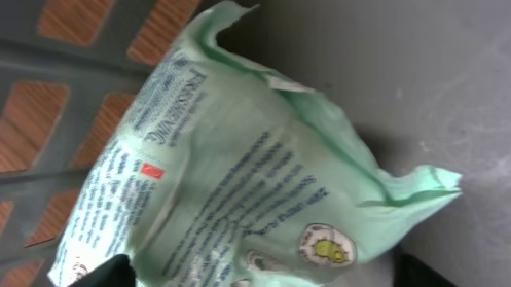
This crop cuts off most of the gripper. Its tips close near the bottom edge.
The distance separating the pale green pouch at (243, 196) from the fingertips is 2.8 cm.
